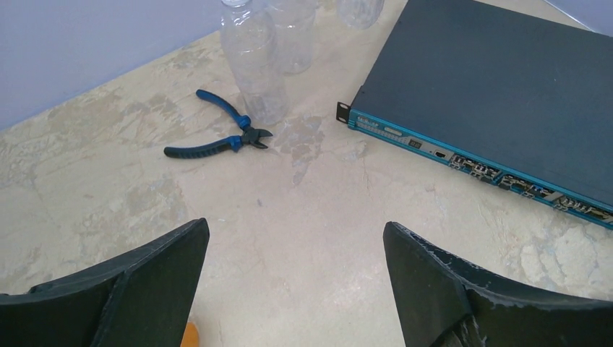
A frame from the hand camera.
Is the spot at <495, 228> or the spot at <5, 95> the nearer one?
spot at <495, 228>
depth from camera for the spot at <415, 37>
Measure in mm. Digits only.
476
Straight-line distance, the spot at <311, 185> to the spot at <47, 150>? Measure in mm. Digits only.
400
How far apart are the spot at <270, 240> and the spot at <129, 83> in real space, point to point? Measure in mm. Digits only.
362
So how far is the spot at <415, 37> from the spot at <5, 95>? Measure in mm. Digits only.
617
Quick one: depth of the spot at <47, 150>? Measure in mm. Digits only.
461
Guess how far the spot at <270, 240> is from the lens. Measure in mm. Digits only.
395
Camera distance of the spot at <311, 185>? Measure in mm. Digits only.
425
